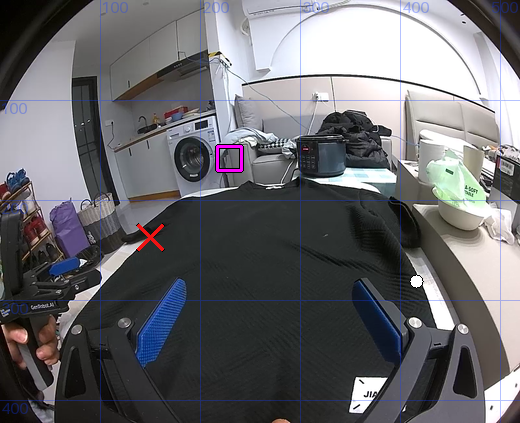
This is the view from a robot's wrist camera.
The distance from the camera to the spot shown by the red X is 44.4 cm.
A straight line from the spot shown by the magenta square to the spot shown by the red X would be 151.4 cm long.
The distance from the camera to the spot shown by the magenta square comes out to 180.7 cm.
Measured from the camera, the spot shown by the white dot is 22.1 cm away.
